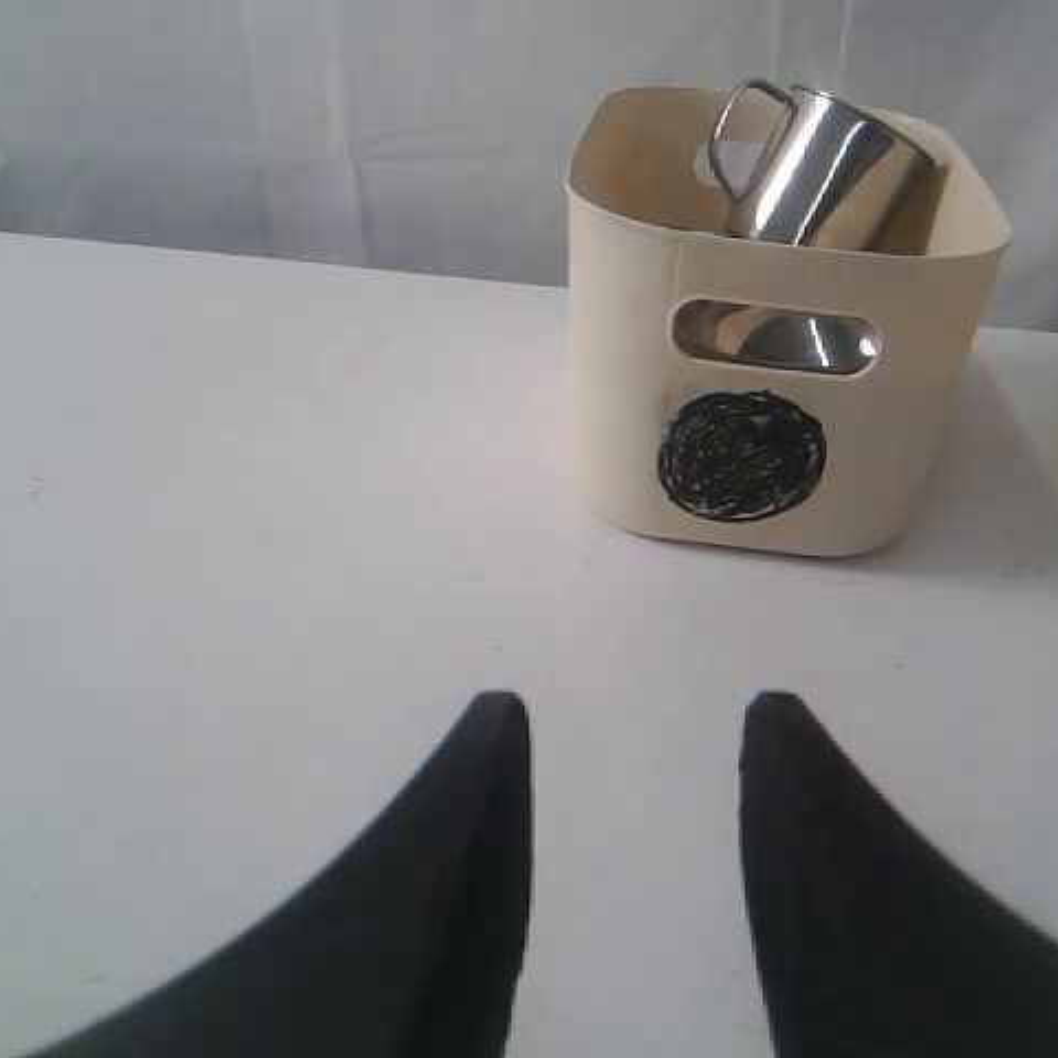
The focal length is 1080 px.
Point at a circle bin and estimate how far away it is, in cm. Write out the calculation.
Position in the image: (706, 450)
Endpoints: (570, 300), (968, 348)
Size in pixels = √((968 − 570)² + (348 − 300)²) = 401 px
Physical size ≈ 15.6 cm
Depth = focal length × physical size / size in pixels = 1080 × 15.6 / 401 = 42.0 cm
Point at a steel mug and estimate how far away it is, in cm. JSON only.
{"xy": [829, 181], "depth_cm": 52.9}
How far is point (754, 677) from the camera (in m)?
0.403
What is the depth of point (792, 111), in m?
0.538
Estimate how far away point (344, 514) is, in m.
0.474
